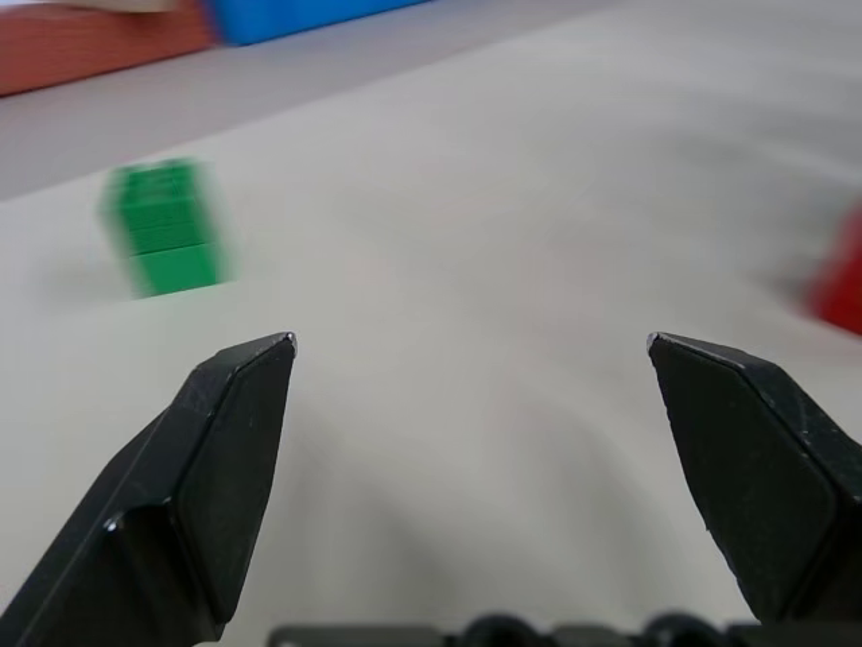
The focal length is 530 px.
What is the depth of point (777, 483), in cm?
6.7
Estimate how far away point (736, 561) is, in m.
0.075
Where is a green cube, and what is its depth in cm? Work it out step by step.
Position in the image: (156, 208)
Opposite edges: (145, 168), (179, 289)
Span in pixels = sqrt((179 - 145)**2 + (289 - 168)**2) = 126 px
Actual span ~ 4.9 cm
Distance = focal length * actual span / span in pixels = 530 * 4.9 / 126 = 20.6 cm
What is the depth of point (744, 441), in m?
0.074
